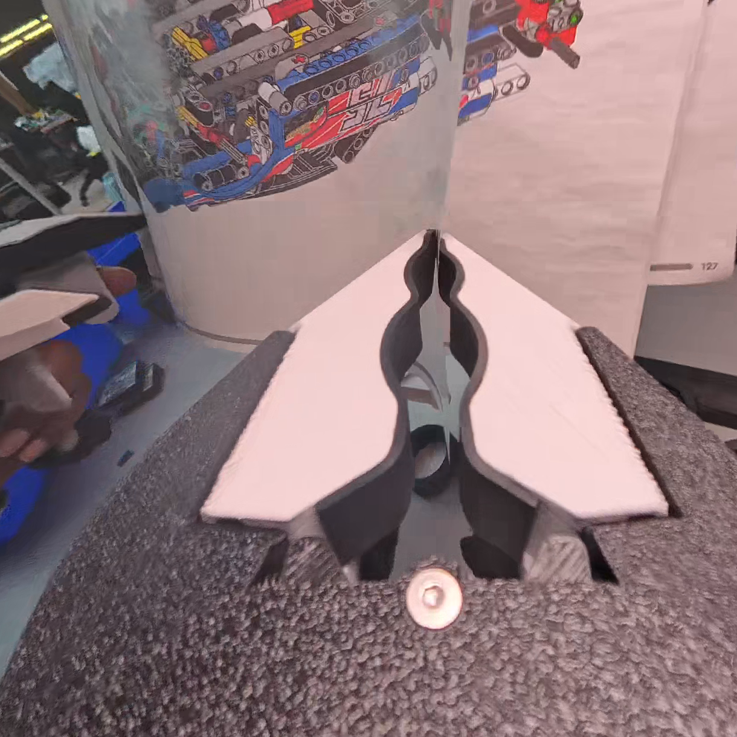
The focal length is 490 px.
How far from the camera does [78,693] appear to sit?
59 mm

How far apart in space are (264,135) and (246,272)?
0.171 ft

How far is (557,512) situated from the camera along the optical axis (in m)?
0.066

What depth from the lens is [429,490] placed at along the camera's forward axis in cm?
31.6

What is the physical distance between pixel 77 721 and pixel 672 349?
31.3cm

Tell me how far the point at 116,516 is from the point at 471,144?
12.2 centimetres

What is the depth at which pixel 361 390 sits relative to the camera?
3.37 inches

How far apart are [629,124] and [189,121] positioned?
143mm

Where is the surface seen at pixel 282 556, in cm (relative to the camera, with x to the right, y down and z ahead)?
(-1.0, 2.3, 7.0)

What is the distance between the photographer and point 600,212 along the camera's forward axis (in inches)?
5.18

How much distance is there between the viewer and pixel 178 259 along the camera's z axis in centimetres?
20.1

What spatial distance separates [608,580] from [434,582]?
0.024 meters

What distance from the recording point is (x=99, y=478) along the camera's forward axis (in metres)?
0.546

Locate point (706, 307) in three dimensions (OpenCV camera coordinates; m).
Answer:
(0.215, -0.039, 0.281)

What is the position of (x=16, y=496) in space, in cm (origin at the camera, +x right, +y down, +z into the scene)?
(-33.5, 11.4, 55.9)

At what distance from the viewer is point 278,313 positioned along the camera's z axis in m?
0.192

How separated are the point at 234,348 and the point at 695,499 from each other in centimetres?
17.7

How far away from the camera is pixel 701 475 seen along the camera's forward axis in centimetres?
6.6
